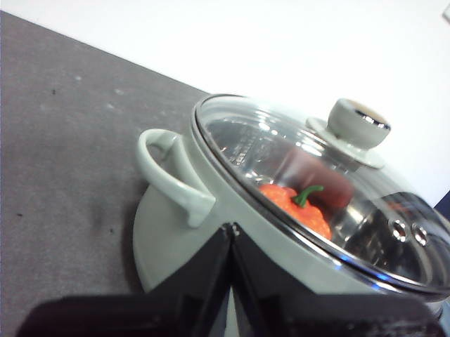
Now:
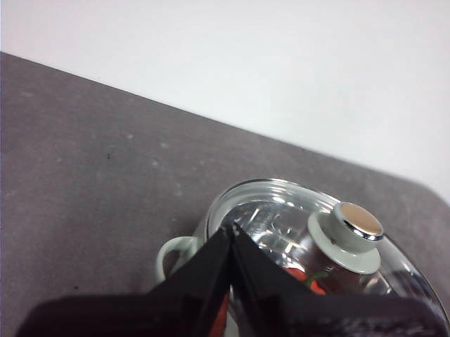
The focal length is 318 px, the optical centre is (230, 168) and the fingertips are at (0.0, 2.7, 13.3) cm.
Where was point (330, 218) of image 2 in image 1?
[332, 115]
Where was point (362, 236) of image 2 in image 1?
[373, 123]
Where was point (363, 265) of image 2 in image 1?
[369, 159]
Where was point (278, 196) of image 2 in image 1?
[259, 122]
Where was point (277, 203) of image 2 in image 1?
[259, 129]
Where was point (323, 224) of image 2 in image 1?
[323, 123]
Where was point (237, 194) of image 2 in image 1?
[215, 110]
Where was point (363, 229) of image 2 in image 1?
[372, 117]
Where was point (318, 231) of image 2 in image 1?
[320, 130]
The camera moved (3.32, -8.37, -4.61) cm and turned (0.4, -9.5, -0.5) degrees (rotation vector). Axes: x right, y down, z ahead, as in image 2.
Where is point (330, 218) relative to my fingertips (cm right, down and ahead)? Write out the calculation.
In image 1: (332, 115)
Lens distortion: small
With the camera's turn undone = (332, 115) rotated by (-0.4, 9.5, 0.5) degrees = (394, 115)
Shift in y = 115 - 218 = -103 px
Pixels from centre = 115 - 168 = -53 px
Depth = (focal length * move down - pixels from centre * move ahead) / shift = (318 * (-8.37) - (-53) * (-4.61)) / (-103) = (-2661.66 - 244.33) / (-103) = -2905.99 / (-103) = 28.2 cm
Right of the camera = (x - centre x) * depth / focal length = (330 - 230) * 28.2 / 318 = 8.9 cm
Down from the camera = (y - centre y) * depth / focal length = (218 - 168) * 28.2 / 318 = 4.4 cm
From the fingertips = (right, down, depth) - fingertips = (8.9, 4.4, 28.2) - (0.0, 2.7, 13.3) = (8.9, 1.7, 14.9) cm
Would closing now pinch that exact spot? no
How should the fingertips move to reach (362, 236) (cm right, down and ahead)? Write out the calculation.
In image 1: (373, 123)
Lens distortion: small
With the camera's turn undone = (373, 123) rotated by (-0.4, 9.5, 0.5) degrees = (442, 123)
Shift in y = 123 - 236 = -113 px
Pixels from centre = 123 - 168 = -45 px
Depth = (focal length * move down - pixels from centre * move ahead) / shift = (318 * (-8.37) - (-45) * (-4.61)) / (-113) = (-2661.66 - 207.45) / (-113) = -2869.11 / (-113) = 25.4 cm
Right of the camera = (x - centre x) * depth / focal length = (362 - 230) * 25.4 / 318 = 10.5 cm
Down from the camera = (y - centre y) * depth / focal length = (236 - 168) * 25.4 / 318 = 5.4 cm
From the fingertips = (right, down, depth) - fingertips = (10.5, 5.4, 25.4) - (0.0, 2.7, 13.3) = (10.5, 2.7, 12.1) cm
Would closing now pinch that exact spot? no
